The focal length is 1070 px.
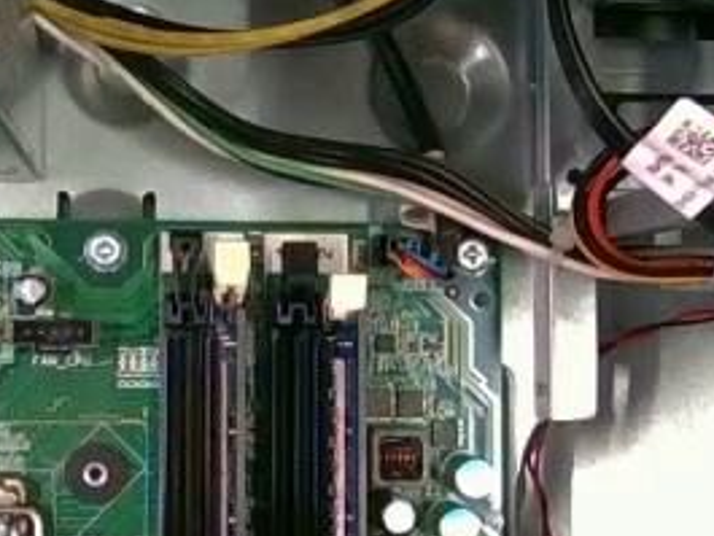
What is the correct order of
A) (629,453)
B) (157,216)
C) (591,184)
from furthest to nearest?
1. (629,453)
2. (157,216)
3. (591,184)

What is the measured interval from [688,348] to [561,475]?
1.56 inches

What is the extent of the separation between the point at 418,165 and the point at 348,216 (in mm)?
18

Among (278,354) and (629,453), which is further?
(629,453)

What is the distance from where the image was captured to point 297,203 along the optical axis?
8.68 inches

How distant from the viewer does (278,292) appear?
8.04 inches

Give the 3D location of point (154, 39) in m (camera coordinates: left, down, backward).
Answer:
(0.036, -0.040, -0.186)

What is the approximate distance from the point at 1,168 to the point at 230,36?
51mm

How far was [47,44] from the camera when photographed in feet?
0.71

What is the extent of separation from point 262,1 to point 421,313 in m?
0.07

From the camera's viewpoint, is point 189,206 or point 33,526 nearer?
point 33,526

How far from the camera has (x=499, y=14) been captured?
0.23 meters

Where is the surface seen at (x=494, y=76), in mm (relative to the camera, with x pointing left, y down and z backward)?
(-28, -40, -233)

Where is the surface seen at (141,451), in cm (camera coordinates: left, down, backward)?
(4.2, 3.6, -20.4)

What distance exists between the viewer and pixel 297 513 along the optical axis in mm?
201

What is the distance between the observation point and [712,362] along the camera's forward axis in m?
0.24

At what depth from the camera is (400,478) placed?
8.11 inches

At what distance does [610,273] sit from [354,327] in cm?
5.0

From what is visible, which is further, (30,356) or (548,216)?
(548,216)

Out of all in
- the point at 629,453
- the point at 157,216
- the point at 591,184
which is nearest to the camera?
the point at 591,184

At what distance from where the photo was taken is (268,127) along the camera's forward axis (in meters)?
0.22

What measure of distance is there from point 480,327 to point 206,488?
0.208ft

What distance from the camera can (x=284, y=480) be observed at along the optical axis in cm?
20.1
